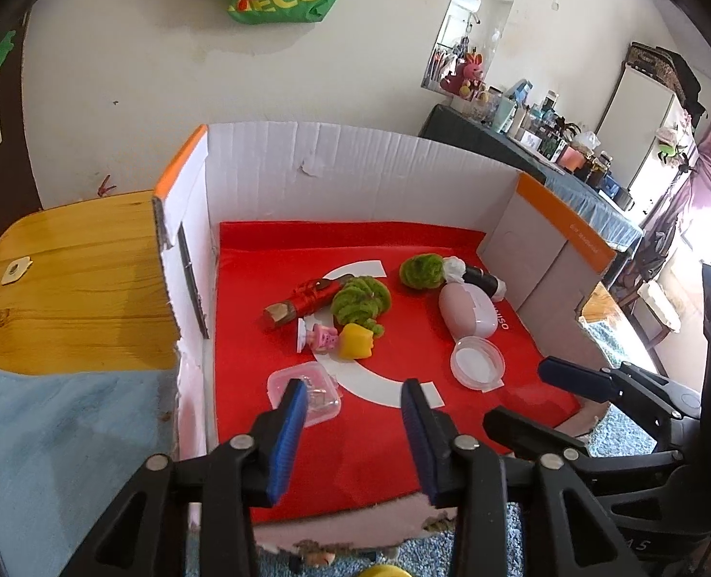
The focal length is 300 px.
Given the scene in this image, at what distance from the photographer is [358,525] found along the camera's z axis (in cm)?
8.8

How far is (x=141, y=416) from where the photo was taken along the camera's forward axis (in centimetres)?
11.5

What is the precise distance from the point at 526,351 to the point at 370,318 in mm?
135

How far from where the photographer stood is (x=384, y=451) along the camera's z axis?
0.13m

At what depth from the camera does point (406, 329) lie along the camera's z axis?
0.641 feet

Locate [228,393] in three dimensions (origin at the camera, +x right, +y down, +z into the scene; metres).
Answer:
(-0.067, 0.054, 0.138)

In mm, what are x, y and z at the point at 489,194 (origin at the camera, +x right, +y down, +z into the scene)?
(118, -85, 234)

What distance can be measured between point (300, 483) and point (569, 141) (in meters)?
1.63

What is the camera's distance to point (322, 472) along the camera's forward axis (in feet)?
0.39

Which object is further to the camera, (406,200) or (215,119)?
(215,119)

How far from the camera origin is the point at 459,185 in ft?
0.74

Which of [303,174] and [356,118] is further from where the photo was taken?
[356,118]

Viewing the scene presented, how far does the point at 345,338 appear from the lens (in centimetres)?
16.4

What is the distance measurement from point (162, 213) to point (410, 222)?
0.644 feet

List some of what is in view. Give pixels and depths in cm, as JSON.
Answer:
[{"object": "red mat", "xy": [353, 455], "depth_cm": 12.9}]

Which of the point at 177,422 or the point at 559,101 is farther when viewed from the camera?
the point at 559,101

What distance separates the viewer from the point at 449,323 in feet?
0.65

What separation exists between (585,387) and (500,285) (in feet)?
0.35
